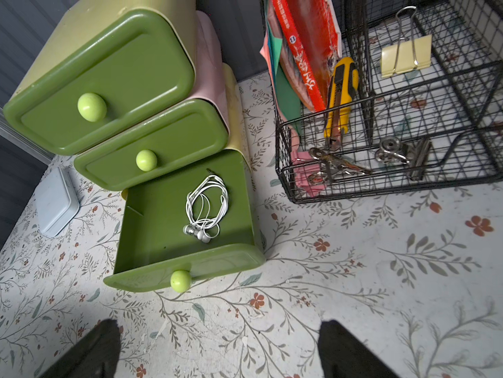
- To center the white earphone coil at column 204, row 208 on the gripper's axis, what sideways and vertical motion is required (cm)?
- left: 2.7 centimetres, down: 7.4 centimetres
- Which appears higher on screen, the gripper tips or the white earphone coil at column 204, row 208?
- the white earphone coil at column 204, row 208
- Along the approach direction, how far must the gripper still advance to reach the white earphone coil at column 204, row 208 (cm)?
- approx. 23.7 centimetres
